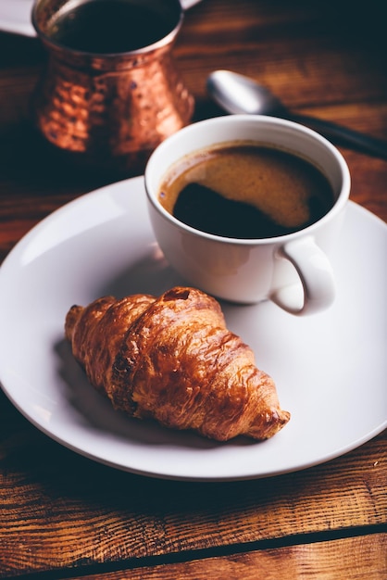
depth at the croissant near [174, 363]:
45 cm
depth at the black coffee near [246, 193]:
52 cm
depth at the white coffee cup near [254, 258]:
47 cm
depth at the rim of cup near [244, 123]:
53 cm
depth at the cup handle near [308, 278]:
46 cm
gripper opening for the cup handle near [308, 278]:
3 cm
